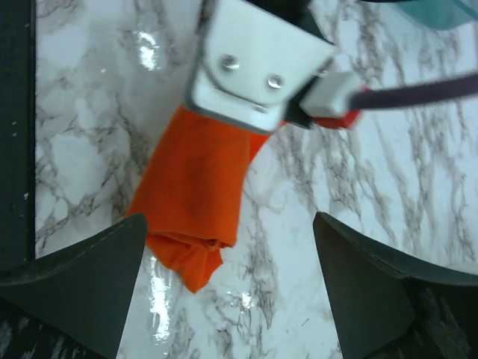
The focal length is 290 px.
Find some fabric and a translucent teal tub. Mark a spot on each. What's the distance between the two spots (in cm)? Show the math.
Fabric: at (188, 194), depth: about 21.7 cm
Translucent teal tub: at (437, 14), depth: about 45.4 cm
Offset in the image plane: about 43.9 cm
Depth offset = 45.4 - 21.7 = 23.7 cm
Straight-line distance = sqrt(offset in the image plane^2 + depth offset^2) = sqrt(43.9^2 + 23.7^2) = 49.9 cm
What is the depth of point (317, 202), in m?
0.354
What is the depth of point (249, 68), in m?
0.111
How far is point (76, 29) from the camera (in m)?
0.250
